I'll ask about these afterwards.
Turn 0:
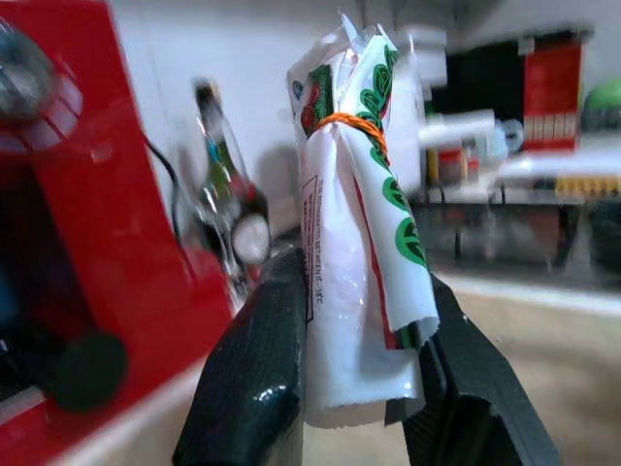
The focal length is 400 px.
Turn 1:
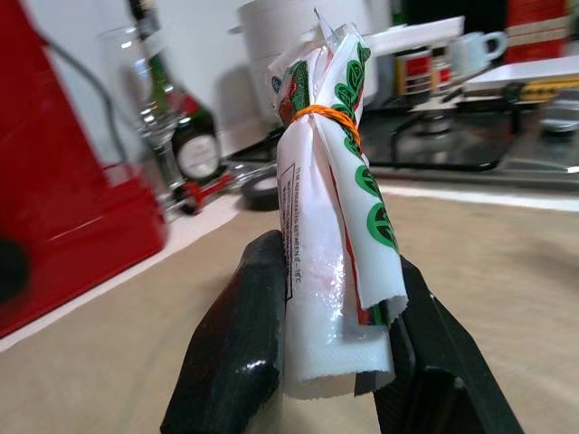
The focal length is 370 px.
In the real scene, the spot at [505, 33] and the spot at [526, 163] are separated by 67.4 centimetres, point to point.
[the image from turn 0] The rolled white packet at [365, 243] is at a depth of 7.4 centimetres.
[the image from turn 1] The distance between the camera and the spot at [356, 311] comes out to 6.5 centimetres.
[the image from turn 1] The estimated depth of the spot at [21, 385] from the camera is 21.1 centimetres.
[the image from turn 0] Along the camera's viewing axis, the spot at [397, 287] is 6.5 centimetres out.
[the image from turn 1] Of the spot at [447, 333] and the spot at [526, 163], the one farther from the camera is the spot at [526, 163].
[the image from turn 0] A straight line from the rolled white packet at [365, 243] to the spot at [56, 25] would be 24.5 centimetres long.
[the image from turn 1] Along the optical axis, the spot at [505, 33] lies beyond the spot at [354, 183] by 73.1 centimetres.
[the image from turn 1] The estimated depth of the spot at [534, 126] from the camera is 37.1 centimetres.
